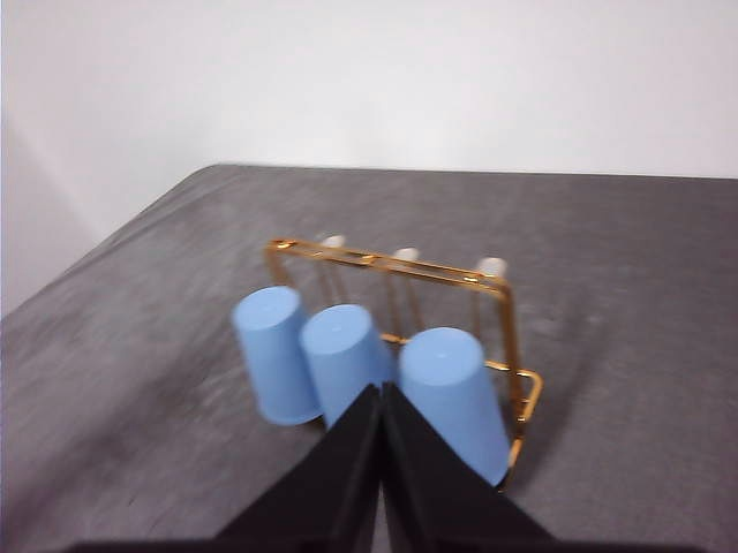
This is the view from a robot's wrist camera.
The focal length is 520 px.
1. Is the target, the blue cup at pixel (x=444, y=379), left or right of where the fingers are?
Right
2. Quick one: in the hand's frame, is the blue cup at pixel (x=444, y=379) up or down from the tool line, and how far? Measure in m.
0.115 m down
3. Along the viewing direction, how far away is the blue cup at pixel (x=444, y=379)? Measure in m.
Approximately 0.340 m
